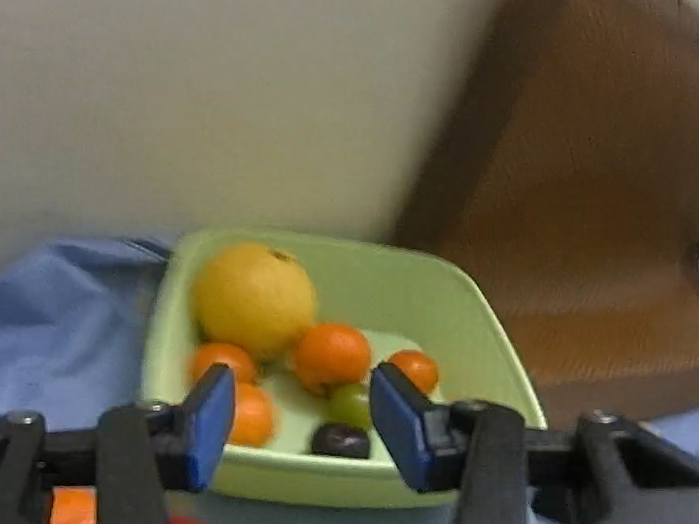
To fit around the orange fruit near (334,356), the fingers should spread 4.0 centimetres.
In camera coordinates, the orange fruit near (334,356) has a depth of 28.5 centimetres.
